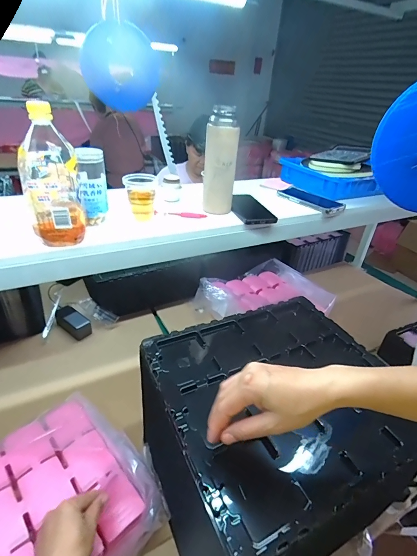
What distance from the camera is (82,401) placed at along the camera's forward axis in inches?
27.22

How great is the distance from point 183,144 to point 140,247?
1043 millimetres

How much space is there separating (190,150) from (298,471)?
4.498 ft

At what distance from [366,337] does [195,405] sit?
89.4 cm

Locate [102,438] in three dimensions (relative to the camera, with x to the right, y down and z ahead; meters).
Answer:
(-0.218, 0.331, 0.638)

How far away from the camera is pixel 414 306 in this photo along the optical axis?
49.62 inches

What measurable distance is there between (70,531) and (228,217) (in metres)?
0.596

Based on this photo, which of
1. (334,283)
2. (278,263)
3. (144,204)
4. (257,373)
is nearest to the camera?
(257,373)

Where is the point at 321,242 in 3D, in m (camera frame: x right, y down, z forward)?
(0.525, -0.163, 1.438)

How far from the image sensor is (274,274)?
127.3 centimetres

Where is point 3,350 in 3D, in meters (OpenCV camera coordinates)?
(-0.631, 0.224, 0.953)

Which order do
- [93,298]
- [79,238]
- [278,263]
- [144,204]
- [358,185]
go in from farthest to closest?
1. [278,263]
2. [93,298]
3. [358,185]
4. [144,204]
5. [79,238]

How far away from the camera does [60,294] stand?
1088 mm

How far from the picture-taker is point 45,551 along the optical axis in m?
0.399

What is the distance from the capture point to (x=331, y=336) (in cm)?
60.2

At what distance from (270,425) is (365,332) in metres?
0.957

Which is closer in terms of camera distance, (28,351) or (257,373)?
(257,373)

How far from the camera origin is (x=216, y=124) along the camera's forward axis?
2.015ft

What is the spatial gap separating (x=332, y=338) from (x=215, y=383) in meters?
0.259

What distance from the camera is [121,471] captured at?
0.597 m

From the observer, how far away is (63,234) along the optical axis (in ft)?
1.626

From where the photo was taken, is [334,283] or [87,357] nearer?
[87,357]

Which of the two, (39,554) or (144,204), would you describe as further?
(144,204)
